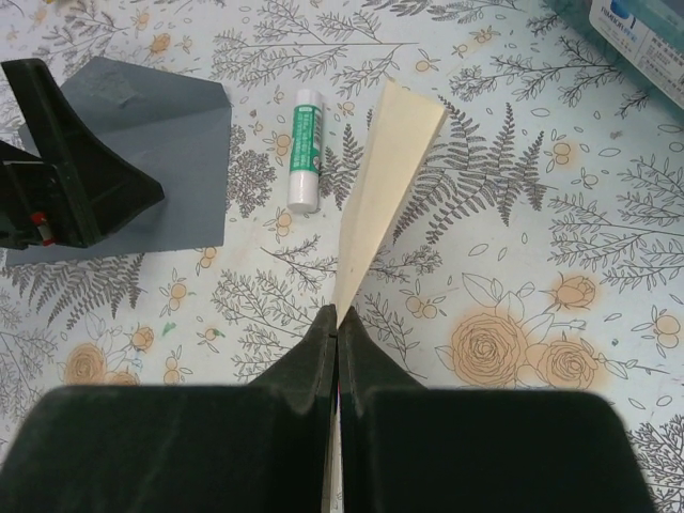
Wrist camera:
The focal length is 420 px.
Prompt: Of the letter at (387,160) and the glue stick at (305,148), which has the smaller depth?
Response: The letter.

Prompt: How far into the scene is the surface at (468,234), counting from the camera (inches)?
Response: It's 10 in away.

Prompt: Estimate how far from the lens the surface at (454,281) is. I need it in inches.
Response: The depth is 10 in.

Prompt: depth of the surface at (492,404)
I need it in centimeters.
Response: It's roughly 3 cm from the lens.

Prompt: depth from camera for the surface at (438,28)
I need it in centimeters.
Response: Its depth is about 28 cm.

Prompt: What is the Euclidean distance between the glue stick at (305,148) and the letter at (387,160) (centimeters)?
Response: They're about 17 cm apart.

